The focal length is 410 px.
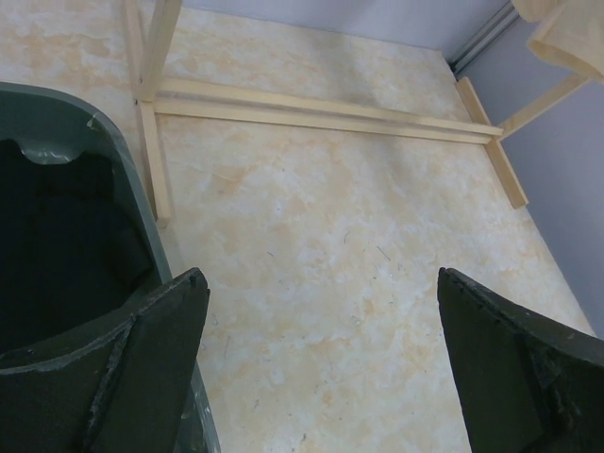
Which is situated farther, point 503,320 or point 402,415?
point 402,415

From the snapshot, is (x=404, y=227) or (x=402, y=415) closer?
(x=402, y=415)

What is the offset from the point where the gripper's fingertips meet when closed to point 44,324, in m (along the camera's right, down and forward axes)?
(-0.188, 0.049, 0.143)

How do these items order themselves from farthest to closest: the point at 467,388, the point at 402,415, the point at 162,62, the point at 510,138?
the point at 510,138 > the point at 402,415 > the point at 162,62 > the point at 467,388

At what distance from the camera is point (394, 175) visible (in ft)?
1.88

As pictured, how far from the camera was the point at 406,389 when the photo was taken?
43.2cm

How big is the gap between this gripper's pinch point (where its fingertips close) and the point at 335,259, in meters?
0.32

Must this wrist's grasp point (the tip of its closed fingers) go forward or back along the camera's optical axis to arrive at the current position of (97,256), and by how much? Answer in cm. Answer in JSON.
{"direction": "forward", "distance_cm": 16.6}

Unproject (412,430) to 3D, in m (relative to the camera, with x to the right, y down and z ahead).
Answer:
(0.115, 0.212, 0.415)

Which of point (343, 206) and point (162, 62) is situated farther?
point (343, 206)

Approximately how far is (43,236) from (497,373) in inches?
12.21

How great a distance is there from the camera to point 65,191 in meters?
0.33

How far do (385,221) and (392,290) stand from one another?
0.308 feet

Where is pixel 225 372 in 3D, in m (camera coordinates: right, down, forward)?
(-0.066, 0.126, 0.355)

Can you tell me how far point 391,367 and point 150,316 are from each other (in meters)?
0.38

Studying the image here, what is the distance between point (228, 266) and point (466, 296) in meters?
0.31

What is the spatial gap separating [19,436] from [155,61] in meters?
0.36

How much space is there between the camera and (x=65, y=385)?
0.230ft

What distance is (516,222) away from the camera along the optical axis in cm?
67.3

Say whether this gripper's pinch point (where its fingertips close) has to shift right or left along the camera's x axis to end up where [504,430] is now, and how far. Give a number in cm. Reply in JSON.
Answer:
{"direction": "right", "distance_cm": 4.0}

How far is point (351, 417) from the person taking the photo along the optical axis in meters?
0.39

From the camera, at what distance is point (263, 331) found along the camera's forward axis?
15.25 inches

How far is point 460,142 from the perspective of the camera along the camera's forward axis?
69.3 centimetres

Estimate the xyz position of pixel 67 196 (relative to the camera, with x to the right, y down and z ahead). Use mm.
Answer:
(-180, -23, 321)

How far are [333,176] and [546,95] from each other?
0.40m

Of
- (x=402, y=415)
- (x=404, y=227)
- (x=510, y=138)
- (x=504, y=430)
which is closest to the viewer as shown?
(x=504, y=430)

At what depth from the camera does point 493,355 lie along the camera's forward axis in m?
0.10
